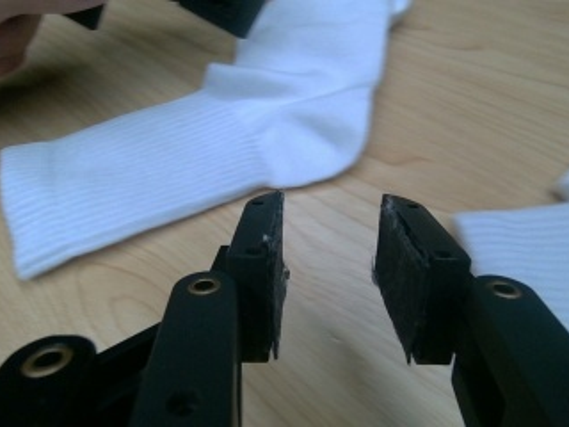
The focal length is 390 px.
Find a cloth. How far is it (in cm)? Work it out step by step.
Location: (267, 128)
Edges: (0, 189), (383, 61)
Apparent size = sqrt((383 - 0)^2 + (189 - 61)^2) = 404 px
Physical size: about 19.0 cm
Depth = focal length * physical size / apparent size = 390 * 19.0 / 404 = 18.3 cm
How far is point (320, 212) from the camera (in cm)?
15.9
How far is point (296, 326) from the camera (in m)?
0.133
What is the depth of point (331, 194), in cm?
16.4
